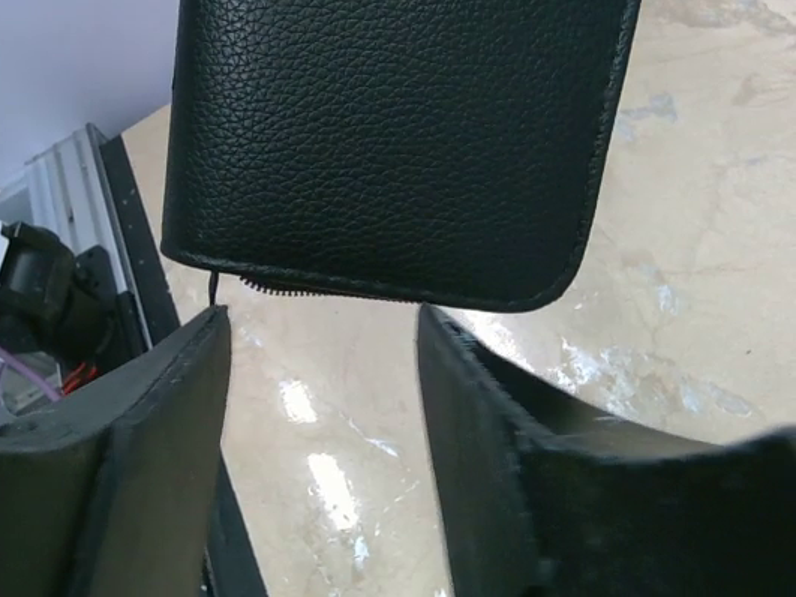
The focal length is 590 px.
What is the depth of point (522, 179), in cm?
13.7
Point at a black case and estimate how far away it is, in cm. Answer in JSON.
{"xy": [403, 45], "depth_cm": 13.2}
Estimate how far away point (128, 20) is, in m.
0.66
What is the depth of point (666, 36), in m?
0.52
